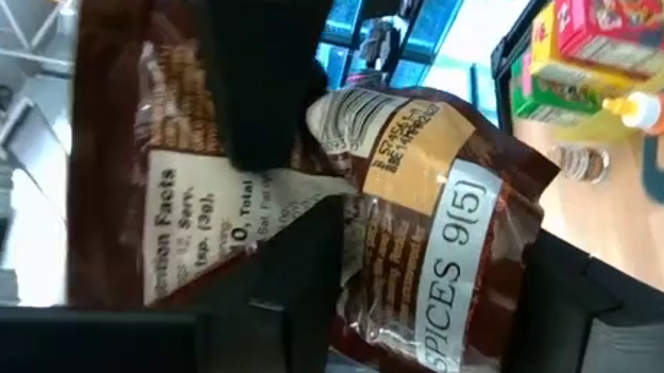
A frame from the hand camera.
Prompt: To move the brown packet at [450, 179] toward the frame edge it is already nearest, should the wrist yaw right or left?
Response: left

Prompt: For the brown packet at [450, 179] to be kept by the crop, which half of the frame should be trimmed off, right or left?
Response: left

